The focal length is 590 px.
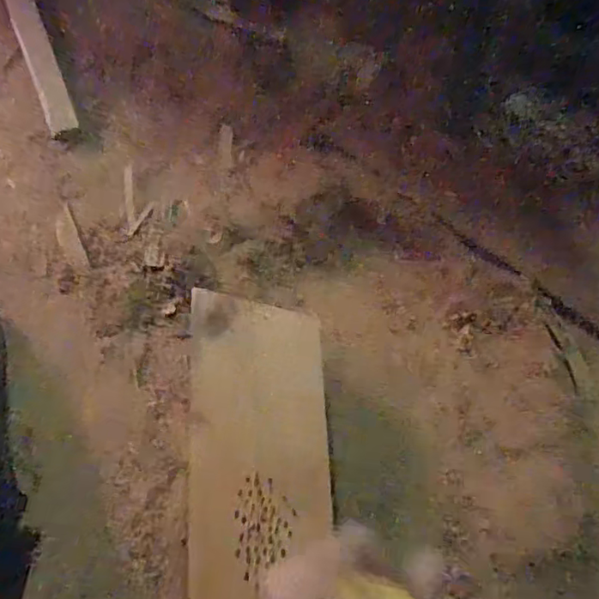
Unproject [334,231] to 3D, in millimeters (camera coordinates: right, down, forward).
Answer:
(43, -84, 730)

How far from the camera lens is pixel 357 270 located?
0.722 m

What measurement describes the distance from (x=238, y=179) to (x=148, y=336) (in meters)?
0.234

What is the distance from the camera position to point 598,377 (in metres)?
0.635

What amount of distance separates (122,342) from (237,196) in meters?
0.228

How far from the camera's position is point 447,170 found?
721 mm

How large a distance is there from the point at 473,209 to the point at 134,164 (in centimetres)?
42.3

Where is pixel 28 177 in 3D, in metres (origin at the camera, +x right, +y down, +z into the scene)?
(-0.343, -0.155, 0.751)

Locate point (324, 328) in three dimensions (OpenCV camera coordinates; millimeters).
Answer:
(30, 34, 703)

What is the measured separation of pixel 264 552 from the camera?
0.487m

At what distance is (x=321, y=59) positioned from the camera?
80.4 centimetres

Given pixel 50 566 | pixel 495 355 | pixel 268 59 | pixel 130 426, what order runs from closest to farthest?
pixel 50 566
pixel 130 426
pixel 495 355
pixel 268 59

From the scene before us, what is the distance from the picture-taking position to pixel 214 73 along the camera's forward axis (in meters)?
0.833

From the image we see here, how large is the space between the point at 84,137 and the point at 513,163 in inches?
21.17

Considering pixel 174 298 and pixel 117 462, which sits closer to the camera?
pixel 117 462

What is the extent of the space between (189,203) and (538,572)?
0.539 meters

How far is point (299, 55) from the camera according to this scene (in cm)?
82.2

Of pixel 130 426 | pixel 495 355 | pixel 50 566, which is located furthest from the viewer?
pixel 495 355

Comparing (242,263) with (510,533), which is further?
(242,263)

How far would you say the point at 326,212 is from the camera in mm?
732

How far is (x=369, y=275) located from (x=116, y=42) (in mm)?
496

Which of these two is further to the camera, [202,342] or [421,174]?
[421,174]

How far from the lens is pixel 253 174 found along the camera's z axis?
2.471ft
